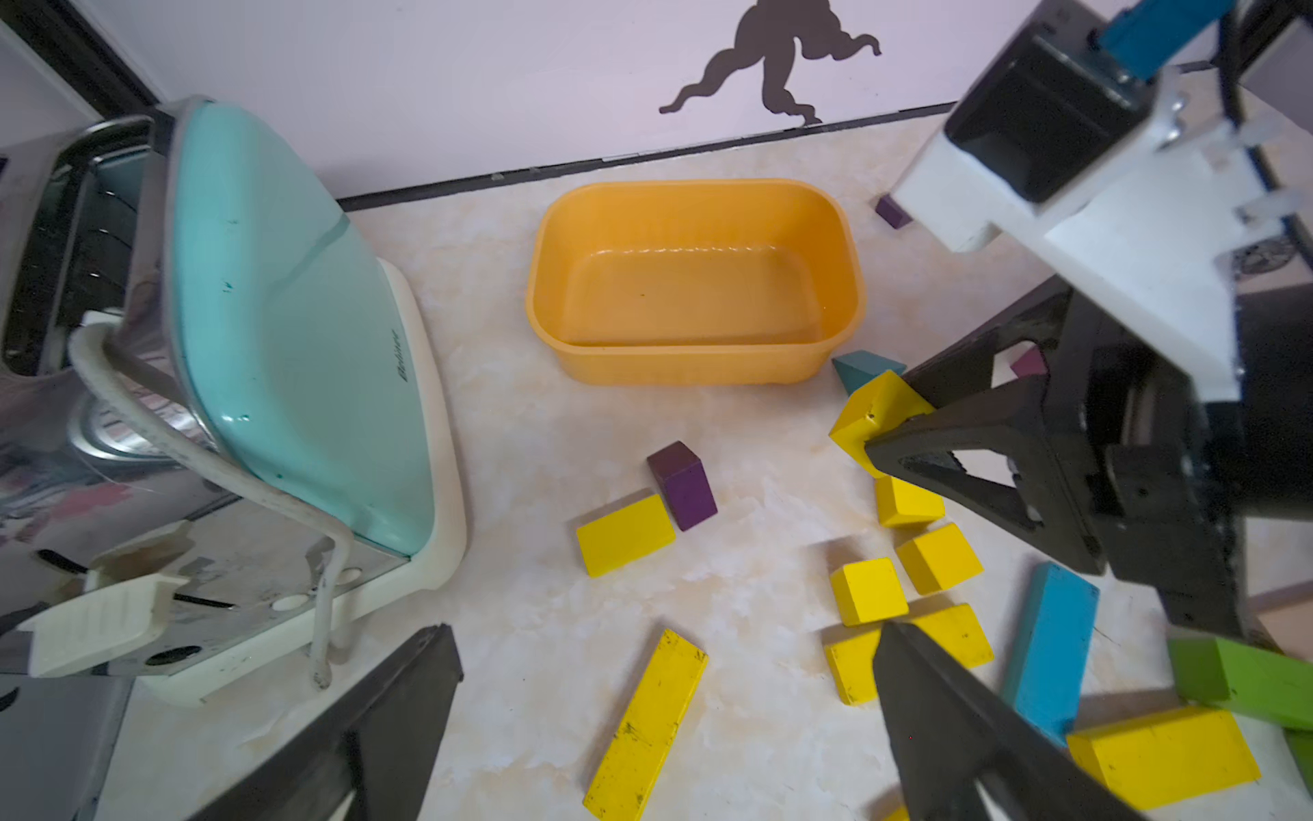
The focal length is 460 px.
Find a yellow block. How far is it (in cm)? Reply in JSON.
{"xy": [658, 705], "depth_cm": 25.7}
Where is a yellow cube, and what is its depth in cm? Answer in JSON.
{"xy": [868, 591], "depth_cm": 26.9}
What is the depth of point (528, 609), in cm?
29.5
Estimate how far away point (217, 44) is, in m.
0.381
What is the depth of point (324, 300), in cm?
24.5
